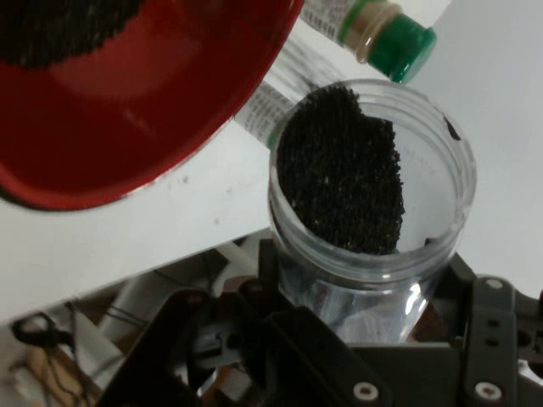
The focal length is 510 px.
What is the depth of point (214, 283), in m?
1.24
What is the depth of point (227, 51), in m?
0.24
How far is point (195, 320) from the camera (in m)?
0.13
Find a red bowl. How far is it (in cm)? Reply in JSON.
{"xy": [97, 123], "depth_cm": 21.5}
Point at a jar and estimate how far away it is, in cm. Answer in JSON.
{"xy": [370, 297], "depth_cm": 15.9}
